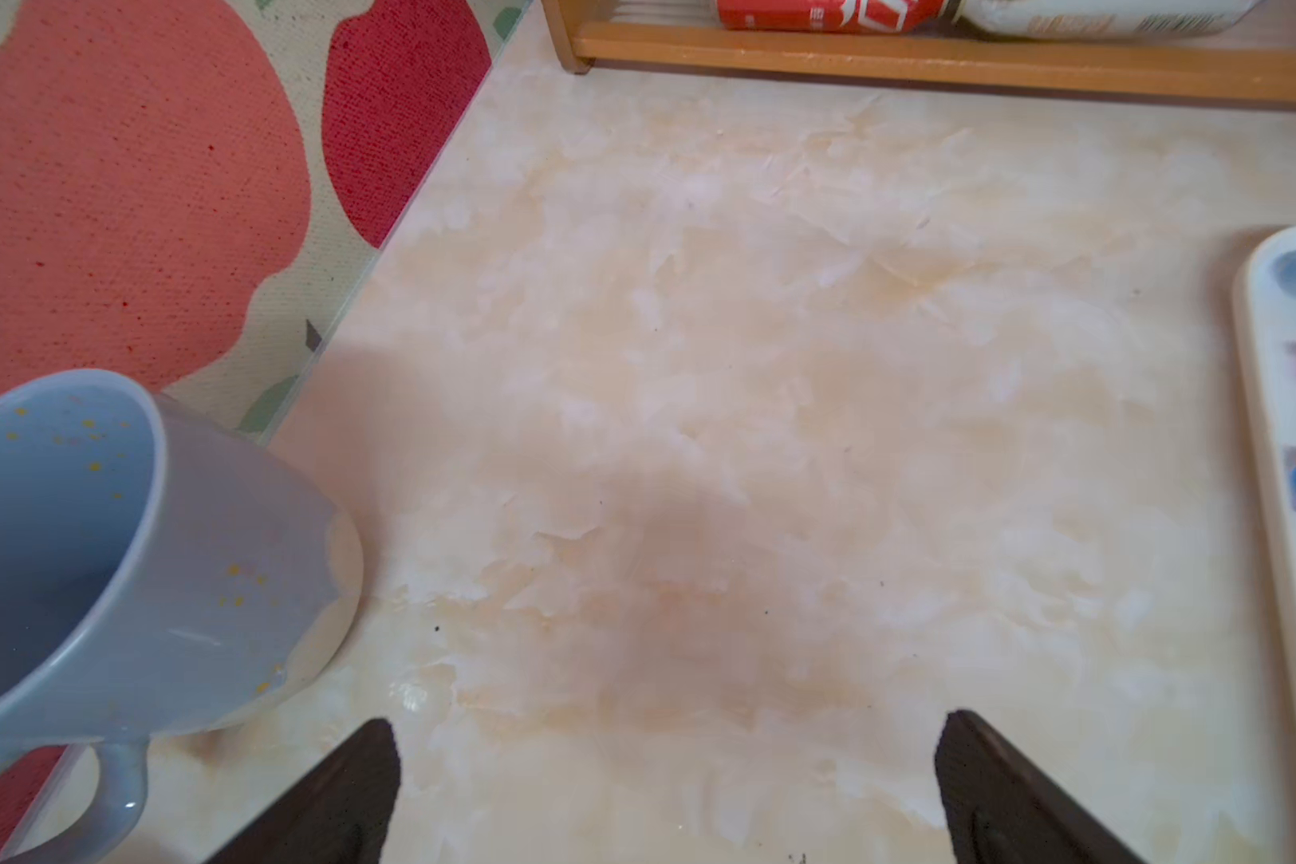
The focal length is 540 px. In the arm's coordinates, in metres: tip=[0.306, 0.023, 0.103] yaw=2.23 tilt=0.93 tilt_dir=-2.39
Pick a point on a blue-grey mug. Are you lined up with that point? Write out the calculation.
Blue-grey mug: pixel (69, 548)
Going straight down, the gripper lands at: (696, 730)
Offset right in the picture ~ -0.203 m
Offset up in the picture ~ 0.051 m
Picture right, in the arm's axes = (cos(yaw), sin(yaw)) = (cos(2.23), sin(2.23)) = (-0.612, 0.790)
Picture up, in the arm's axes = (-sin(yaw), cos(yaw)) = (-0.790, -0.612)
Move = offset right * picture right + offset up * picture up = -0.203 * (-0.612, 0.790) + 0.051 * (-0.790, -0.612) = (0.084, -0.192) m
New position = tip + move = (0.306, 0.023) + (0.084, -0.192) = (0.390, -0.169) m
Distance to move = sqrt(0.084**2 + (-0.192)**2) = 0.210 m
Lined up (within 0.02 m)? 0.210 >= 0.02, so no
